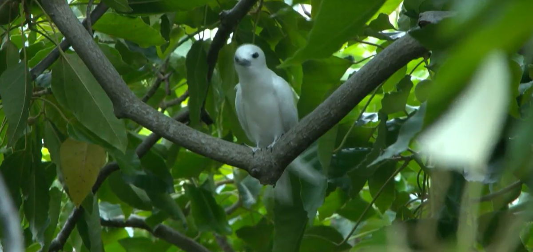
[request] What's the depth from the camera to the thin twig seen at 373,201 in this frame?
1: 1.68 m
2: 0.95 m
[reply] 1
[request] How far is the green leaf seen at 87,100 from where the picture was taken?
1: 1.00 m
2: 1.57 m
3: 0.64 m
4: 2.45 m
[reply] 2
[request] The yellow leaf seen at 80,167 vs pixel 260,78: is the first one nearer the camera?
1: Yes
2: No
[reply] 1
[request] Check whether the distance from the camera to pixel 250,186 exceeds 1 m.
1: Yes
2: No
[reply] 1
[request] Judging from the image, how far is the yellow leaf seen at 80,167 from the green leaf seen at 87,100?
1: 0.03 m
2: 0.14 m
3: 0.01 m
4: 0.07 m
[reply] 2
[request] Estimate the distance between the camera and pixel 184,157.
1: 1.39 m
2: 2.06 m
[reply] 2
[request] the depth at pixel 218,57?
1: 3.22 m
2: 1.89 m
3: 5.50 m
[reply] 2
